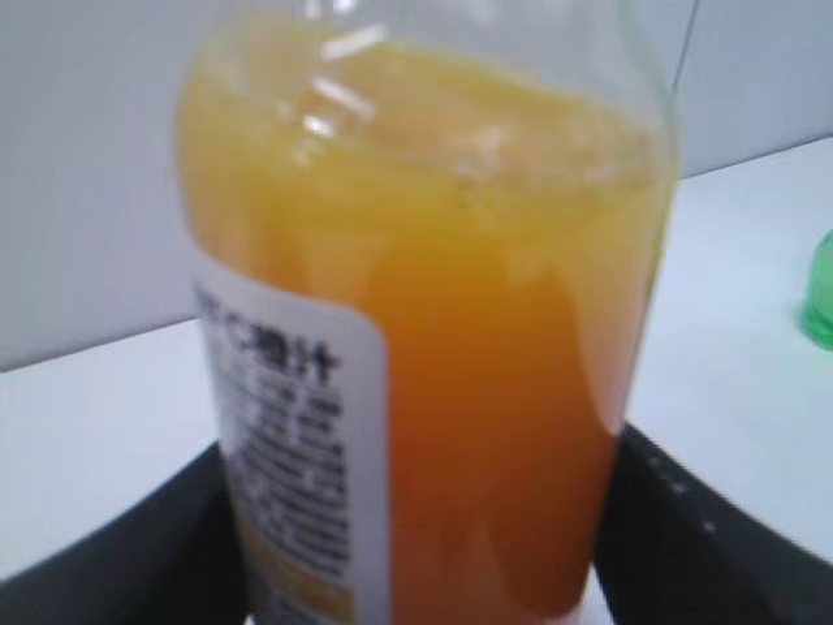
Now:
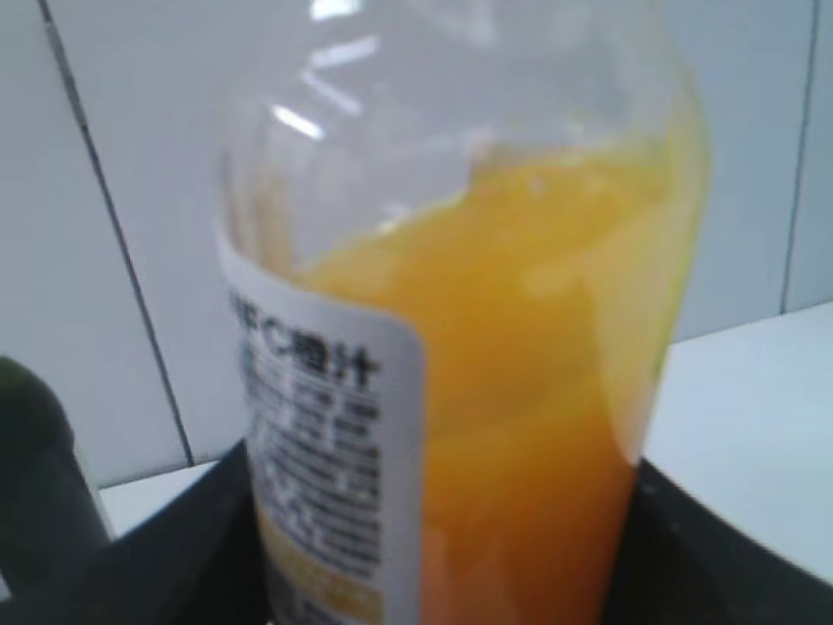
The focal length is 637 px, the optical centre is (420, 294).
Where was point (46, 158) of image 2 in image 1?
out of view
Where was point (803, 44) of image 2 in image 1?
out of view
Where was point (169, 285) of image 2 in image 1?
out of view
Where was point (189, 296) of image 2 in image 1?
out of view
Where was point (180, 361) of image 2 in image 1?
out of view
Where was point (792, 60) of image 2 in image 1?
out of view
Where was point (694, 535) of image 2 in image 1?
on the gripper
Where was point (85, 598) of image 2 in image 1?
on the gripper
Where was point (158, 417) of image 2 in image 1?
out of view
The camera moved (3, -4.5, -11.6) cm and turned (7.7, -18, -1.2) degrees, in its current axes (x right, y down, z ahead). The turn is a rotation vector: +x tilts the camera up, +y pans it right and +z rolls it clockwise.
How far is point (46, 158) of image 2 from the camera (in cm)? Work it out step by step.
In image 1: out of view, so can't triangulate
Estimated depth: about 30.0 cm
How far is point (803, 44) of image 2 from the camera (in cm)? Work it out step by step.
In image 1: out of view, so can't triangulate
Estimated depth: about 40.5 cm
